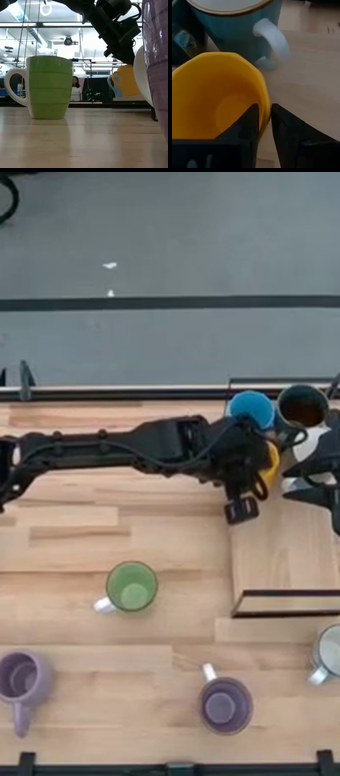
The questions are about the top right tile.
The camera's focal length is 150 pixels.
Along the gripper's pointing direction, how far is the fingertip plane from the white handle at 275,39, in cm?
4.0 centimetres

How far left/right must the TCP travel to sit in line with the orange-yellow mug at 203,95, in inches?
left by 2.2 inches

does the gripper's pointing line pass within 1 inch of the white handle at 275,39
no

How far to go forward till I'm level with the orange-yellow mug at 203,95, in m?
0.031 metres

